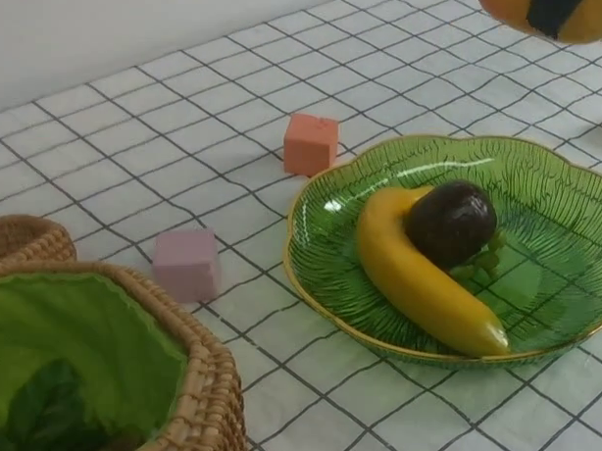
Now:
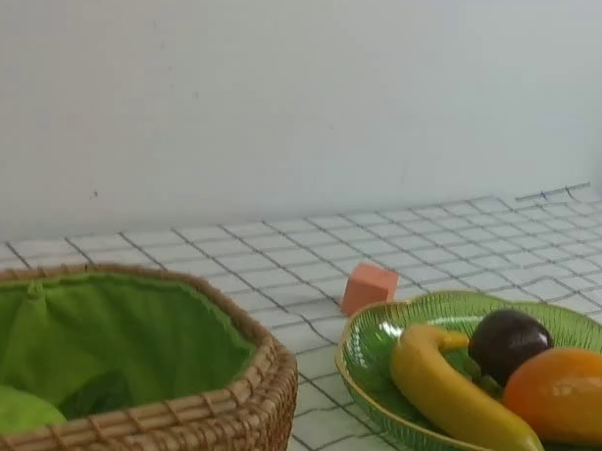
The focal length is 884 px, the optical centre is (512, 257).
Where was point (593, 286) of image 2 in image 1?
[549, 77]
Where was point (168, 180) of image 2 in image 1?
[68, 29]
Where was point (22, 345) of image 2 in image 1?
out of view
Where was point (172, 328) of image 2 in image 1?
[100, 318]
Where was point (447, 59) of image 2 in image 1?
out of view
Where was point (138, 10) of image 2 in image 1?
out of view
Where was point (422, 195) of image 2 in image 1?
out of view
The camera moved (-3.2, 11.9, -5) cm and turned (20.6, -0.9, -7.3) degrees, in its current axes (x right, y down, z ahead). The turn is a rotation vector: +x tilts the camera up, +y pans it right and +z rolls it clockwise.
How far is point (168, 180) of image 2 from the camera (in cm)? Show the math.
In image 1: (68, 29)
Lens distortion: small
Without the rotation = (68, 29) rotated by (-20.6, 0.9, 7.3) degrees = (112, 300)
Disparity in y = 300 - 180 = 120 px
Pixels from centre = 300 - 257 = 43 px
Depth = (focal length * move down - pixels from centre * move ahead) / disparity = (884 * 11.9 - 43 * (-5)) / 120 = (10519.6 - (-215)) / 120 = 10734.6 / 120 = 89.5 cm
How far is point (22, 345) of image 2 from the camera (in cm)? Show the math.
In image 1: out of view, so can't triangulate
Estimated depth ~ 43.6 cm
